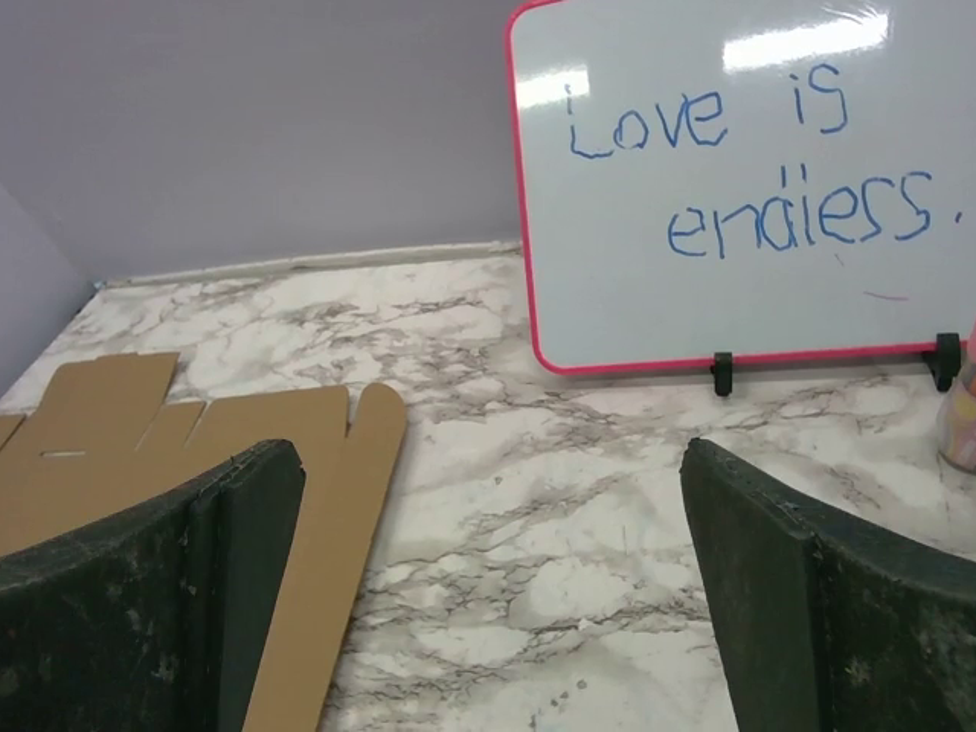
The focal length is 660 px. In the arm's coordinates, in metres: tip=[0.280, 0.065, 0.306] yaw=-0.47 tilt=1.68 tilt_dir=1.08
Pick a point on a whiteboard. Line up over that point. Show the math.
Whiteboard: pixel (815, 166)
Going straight down, the gripper lands: below the image
Offset right in the image ~ 0.191 m
Offset up in the image ~ 0.349 m
Image right, in the arm's axes = (cos(yaw), sin(yaw)) = (cos(-0.47), sin(-0.47)) = (0.892, -0.453)
Image up, in the arm's axes = (-sin(yaw), cos(yaw)) = (0.453, 0.892)
Move = offset right * image right + offset up * image up = 0.191 * (0.892, -0.453) + 0.349 * (0.453, 0.892) = (0.328, 0.225) m
Target = tip + move = (0.280, 0.065) + (0.328, 0.225) = (0.608, 0.290) m
Length of the move = sqrt(0.328**2 + 0.225**2) = 0.398 m
Lined up to begin with (within 0.02 m)? 0.398 >= 0.02, so no
